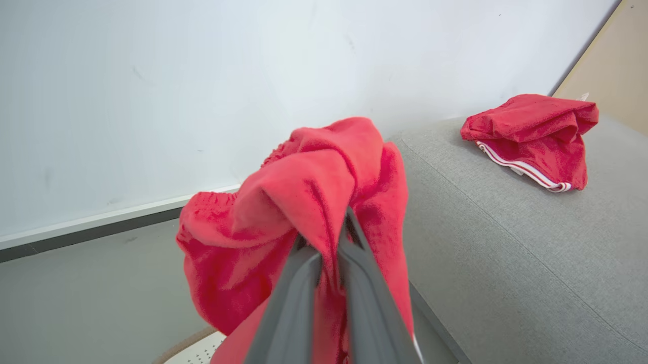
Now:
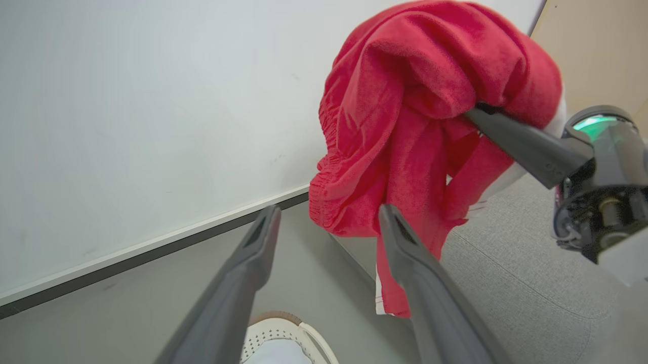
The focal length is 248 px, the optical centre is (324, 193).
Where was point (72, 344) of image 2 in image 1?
[90, 292]
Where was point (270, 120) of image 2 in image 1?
[316, 87]
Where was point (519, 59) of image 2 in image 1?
moved
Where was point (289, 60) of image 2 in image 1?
[348, 21]
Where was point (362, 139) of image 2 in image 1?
moved
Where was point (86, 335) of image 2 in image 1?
[105, 285]
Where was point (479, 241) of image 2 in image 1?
[545, 253]
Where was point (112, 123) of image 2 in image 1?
[153, 65]
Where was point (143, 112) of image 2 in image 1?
[187, 58]
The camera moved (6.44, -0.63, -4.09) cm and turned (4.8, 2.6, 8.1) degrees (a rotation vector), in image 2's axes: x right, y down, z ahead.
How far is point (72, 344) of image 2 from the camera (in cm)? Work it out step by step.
Match in image 1: (90, 292)
Lens distortion: too large to triangulate
Depth ≈ 49.0 cm
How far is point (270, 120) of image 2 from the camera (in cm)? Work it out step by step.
Match in image 1: (316, 87)
Lens distortion: small
Corrected for the turn = (316, 87) rotated by (-4.8, -2.6, -8.1) degrees = (292, 113)
Disparity in x = 292 - 270 = 22 px
Pixels from centre = 292 - 324 = -32 px
Depth = (focal length × move right - pixels from centre × move ahead) / disparity = (248 × 6.44 - (-32) × (-4.09)) / 22 = (1597.12 - 130.88) / 22 = 1466.24 / 22 = 66.6 cm
